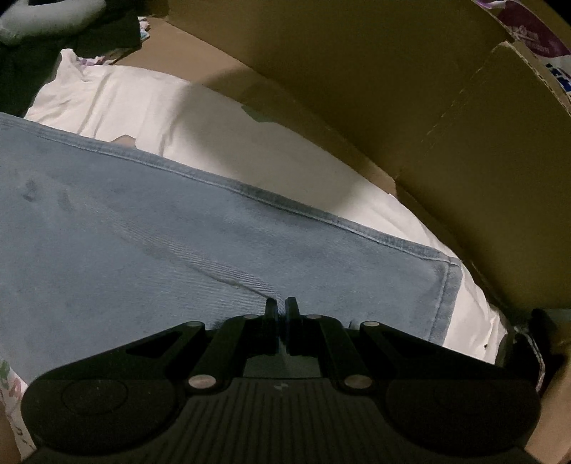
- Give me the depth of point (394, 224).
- I'd estimate 248 mm.
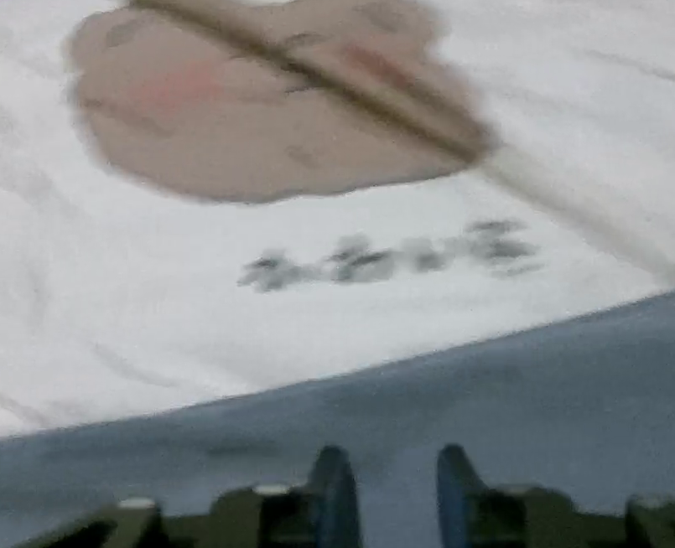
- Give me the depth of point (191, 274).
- I'd estimate 183 mm.
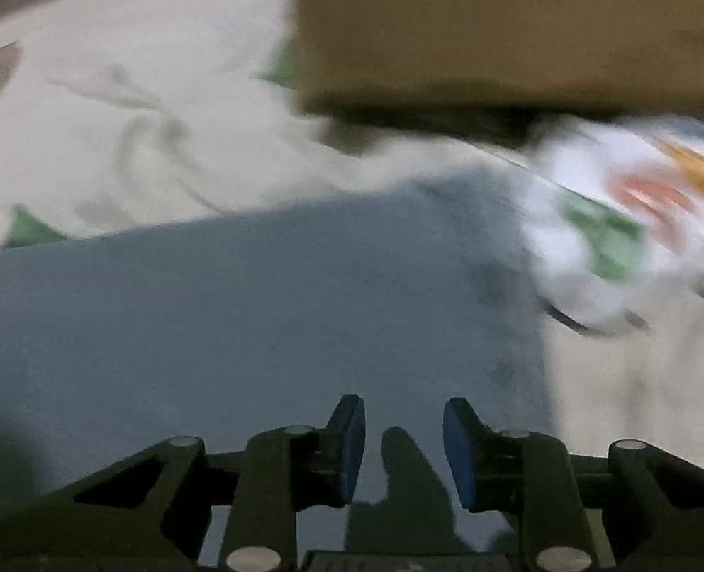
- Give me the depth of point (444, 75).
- I'd estimate 215 mm.
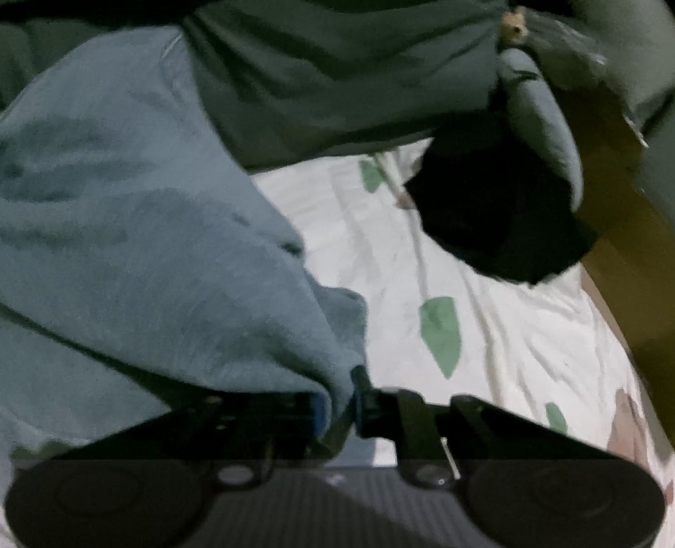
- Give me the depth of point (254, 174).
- I'd estimate 356 mm.
